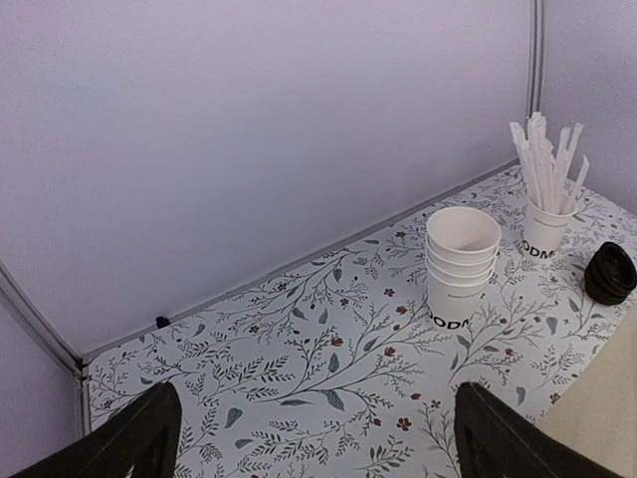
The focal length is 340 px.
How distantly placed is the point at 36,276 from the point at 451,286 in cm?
58.5

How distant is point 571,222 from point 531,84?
398 mm

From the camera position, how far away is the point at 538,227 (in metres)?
0.45

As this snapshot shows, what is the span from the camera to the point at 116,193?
41.4 centimetres

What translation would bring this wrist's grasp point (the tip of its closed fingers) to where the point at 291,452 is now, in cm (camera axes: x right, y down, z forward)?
(-2.8, 19.8, 24.0)

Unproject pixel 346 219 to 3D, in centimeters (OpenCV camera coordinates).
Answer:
(5.9, -2.8, 63.5)

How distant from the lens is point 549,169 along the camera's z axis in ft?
1.37

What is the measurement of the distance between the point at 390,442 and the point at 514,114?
0.81 m

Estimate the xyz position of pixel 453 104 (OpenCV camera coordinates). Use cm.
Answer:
(28.3, -26.8, 62.4)

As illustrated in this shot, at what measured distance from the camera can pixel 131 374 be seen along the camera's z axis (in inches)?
17.29

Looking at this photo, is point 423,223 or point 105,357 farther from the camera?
point 423,223

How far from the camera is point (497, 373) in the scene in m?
0.36

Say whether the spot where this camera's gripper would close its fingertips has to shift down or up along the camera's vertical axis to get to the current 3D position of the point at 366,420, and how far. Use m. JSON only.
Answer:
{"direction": "down", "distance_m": 0.166}

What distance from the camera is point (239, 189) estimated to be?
505 millimetres

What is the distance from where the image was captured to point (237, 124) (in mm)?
454

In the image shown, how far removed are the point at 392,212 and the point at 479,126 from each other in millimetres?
298

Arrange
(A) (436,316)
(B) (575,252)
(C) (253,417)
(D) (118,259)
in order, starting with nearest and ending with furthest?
(C) (253,417), (A) (436,316), (D) (118,259), (B) (575,252)

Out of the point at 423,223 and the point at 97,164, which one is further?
the point at 423,223

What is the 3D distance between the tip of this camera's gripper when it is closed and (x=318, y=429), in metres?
0.32

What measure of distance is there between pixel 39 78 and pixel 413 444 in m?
0.62

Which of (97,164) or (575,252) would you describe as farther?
(575,252)

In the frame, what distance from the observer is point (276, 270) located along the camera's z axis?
1.999 feet

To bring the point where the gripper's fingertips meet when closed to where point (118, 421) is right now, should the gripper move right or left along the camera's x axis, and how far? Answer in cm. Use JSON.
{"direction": "left", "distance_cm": 4.9}

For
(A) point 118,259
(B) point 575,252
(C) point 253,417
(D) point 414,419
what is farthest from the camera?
(B) point 575,252

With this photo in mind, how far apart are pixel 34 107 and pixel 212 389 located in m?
0.44

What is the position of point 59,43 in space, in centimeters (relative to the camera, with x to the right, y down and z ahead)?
(-31.1, -23.1, 28.4)

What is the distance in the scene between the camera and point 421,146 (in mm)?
637
